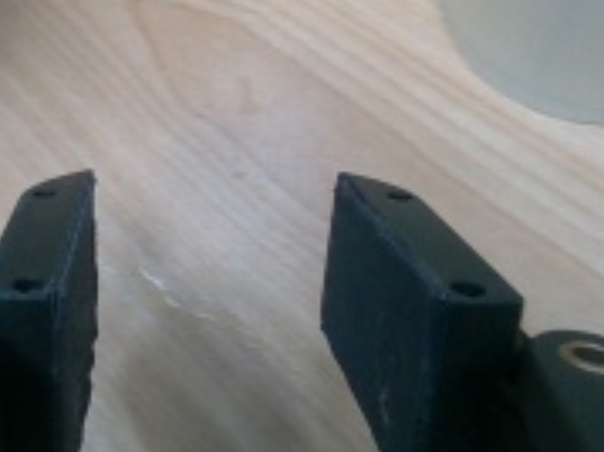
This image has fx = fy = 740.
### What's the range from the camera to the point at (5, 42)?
approx. 14.9 centimetres

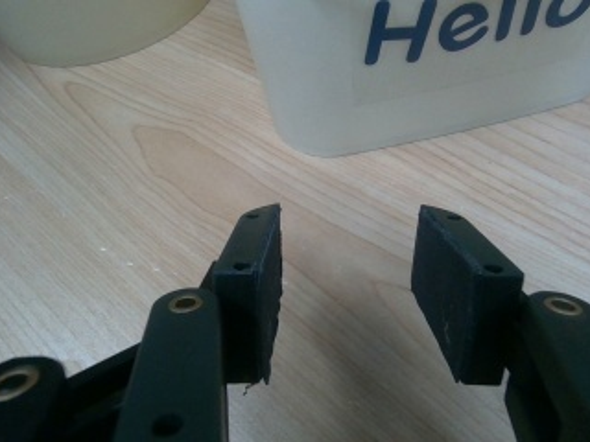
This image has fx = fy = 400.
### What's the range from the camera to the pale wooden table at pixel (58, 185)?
approx. 17.2 centimetres

